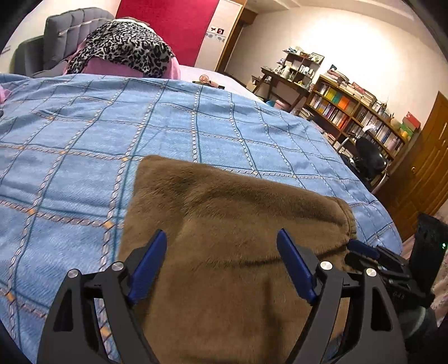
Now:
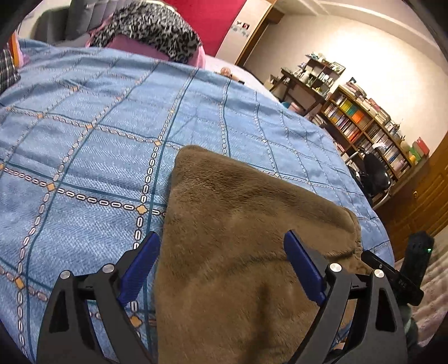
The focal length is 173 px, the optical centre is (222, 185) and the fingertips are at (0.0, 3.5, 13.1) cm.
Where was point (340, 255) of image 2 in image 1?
[331, 250]
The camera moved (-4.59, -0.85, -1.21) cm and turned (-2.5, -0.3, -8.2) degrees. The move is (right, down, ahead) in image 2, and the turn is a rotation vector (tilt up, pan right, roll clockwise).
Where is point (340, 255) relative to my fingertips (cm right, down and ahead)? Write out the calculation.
Same point in image 1: (331, 250)
Lens distortion: too large to triangulate
Depth ≈ 16.5 cm
Right of the camera ≈ 14.6 cm
Down from the camera ≈ 8.7 cm
From the fingertips = (right, down, depth) − fingertips = (14.6, 8.7, 16.5) − (0.0, 3.5, 13.1) = (14.6, 5.2, 3.4) cm
Between the fingers? no
